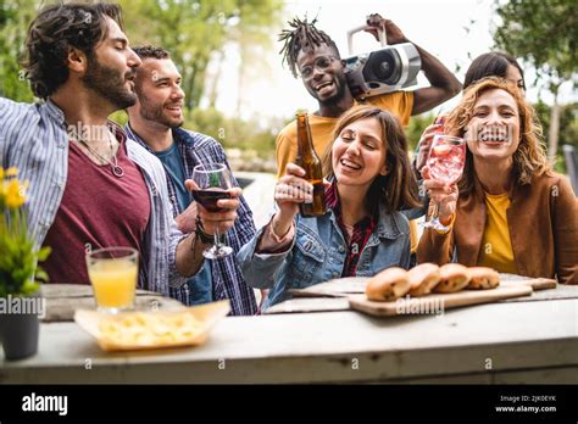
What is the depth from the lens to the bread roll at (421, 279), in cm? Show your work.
Opposite edges: (423, 263), (423, 295)
Real size across the view ≈ 7.8 cm
Apparent size = 295 − 263 = 32 px
Focal length ≈ 640 px
Distance from the camera = focal length × real size / apparent size = 640 × 7.8 / 32 = 156.0 cm
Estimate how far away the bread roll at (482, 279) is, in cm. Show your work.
Opposite edges: (469, 278), (500, 278)
Real size across the view ≈ 7.7 cm
Apparent size = 500 − 469 = 31 px
Distance from the camera = focal length × real size / apparent size = 640 × 7.7 / 31 = 159.0 cm
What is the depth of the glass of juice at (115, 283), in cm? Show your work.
Opposite edges: (113, 247), (113, 312)
Real size across the view ≈ 14.2 cm
Apparent size = 312 − 247 = 65 px
Distance from the camera = focal length × real size / apparent size = 640 × 14.2 / 65 = 139.8 cm
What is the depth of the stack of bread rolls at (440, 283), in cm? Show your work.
Opposite edges: (364, 291), (498, 274)
Real size across the view ≈ 32.9 cm
Apparent size = √((498 − 364)² + (291 − 274)²) = 135 px
Distance from the camera = focal length × real size / apparent size = 640 × 32.9 / 135 = 156.0 cm
